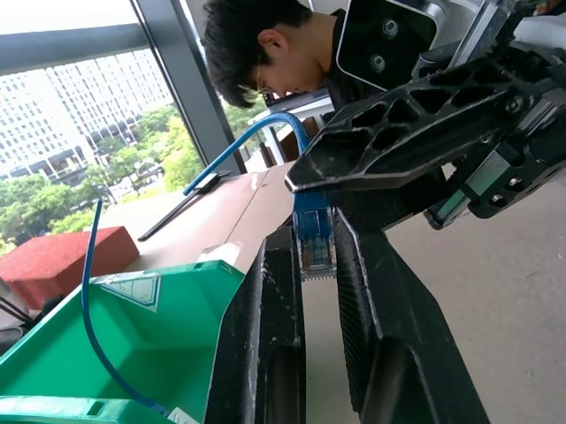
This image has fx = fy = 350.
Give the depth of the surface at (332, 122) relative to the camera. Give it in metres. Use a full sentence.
From the viewpoint of this photo, the surface at (332, 122) is 0.102 m away.

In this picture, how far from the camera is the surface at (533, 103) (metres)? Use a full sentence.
Along the camera's viewing axis, the surface at (533, 103) is 0.094 m out.

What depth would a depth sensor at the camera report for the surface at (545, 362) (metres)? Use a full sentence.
The range from the camera to the surface at (545, 362) is 0.189 m.

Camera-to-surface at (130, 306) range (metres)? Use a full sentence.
From the viewpoint of this photo, the surface at (130, 306) is 0.294 m away.

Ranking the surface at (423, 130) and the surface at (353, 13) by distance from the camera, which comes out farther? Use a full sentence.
Ranking the surface at (423, 130) and the surface at (353, 13) by depth, the farther comes out as the surface at (353, 13).

